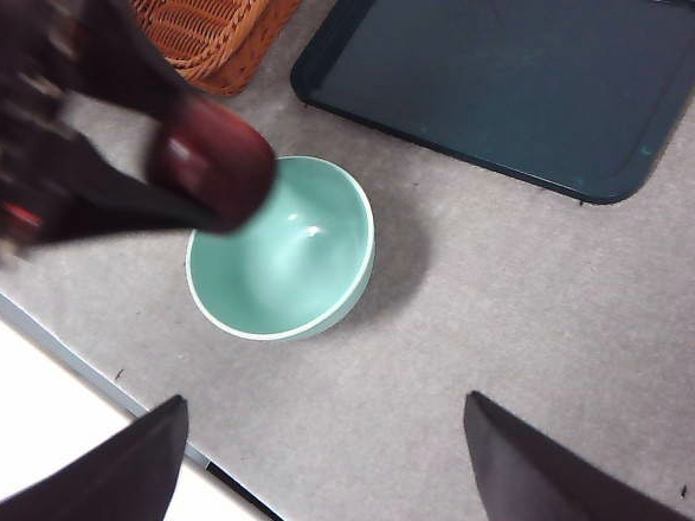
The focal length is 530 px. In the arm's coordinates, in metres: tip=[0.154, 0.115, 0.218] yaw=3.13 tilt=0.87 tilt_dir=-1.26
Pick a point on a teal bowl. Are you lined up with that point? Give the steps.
Teal bowl: at (285, 277)
Spot straight below the gripper: (449, 483)
Offset right in the image ~ -0.098 m
Offset up in the image ~ 0.133 m
Image right, in the arm's axes = (cos(yaw), sin(yaw)) = (cos(3.13), sin(3.13)) = (-1.000, 0.012)
Image up, in the arm's axes = (-sin(yaw), cos(yaw)) = (-0.012, -1.000)
Move = offset right * image right + offset up * image up = -0.098 * (-1.000, 0.012) + 0.133 * (-0.012, -1.000) = (0.096, -0.134) m
Target = tip + move = (0.154, 0.115) + (0.096, -0.134) = (0.250, -0.019) m
Distance to move = sqrt(0.096**2 + (-0.134)**2) = 0.165 m
Lined up (within 0.02 m)? 0.165 >= 0.02, so no
